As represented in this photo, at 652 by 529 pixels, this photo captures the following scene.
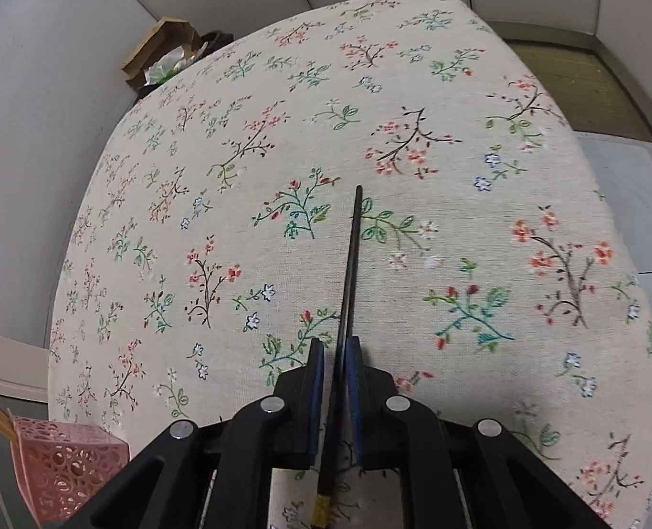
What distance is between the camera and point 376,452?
2.45 inches

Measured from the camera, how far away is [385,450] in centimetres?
6.3

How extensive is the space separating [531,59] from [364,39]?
0.470 feet

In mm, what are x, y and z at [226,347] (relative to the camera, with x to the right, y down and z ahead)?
(-57, 47, 157)

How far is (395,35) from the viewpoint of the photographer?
19.3cm

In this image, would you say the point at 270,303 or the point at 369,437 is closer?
the point at 369,437

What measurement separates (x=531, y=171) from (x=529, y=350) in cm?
9.2

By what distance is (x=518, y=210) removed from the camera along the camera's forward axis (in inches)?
4.68

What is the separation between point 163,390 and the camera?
0.542 feet

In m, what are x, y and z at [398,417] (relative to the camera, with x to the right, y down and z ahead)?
(0.019, 0.041, 0.070)

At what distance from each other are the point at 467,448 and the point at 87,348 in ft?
1.090

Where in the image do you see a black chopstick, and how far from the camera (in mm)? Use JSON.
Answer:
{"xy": [352, 257], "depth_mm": 143}

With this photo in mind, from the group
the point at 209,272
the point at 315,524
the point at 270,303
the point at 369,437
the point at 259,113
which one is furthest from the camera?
the point at 259,113

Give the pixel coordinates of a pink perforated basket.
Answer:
(64,466)

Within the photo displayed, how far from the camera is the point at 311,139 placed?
18.3 cm

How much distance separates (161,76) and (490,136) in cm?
58.9

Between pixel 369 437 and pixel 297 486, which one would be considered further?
pixel 297 486

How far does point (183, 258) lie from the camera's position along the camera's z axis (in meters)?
0.194

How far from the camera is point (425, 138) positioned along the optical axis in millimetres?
151
